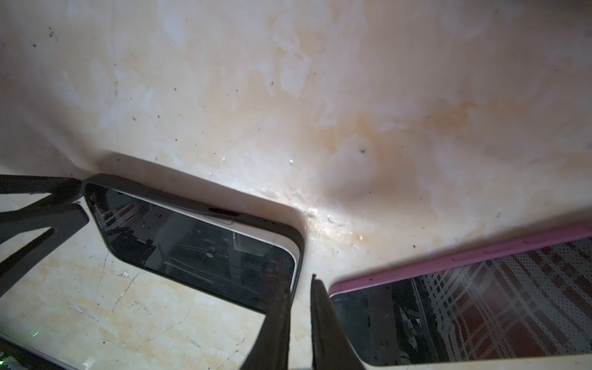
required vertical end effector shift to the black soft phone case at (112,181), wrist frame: up: 1.0 inches
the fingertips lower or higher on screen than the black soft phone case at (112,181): lower
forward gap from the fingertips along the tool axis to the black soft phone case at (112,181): 2.5 inches
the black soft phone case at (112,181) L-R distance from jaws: left: 4.9 inches
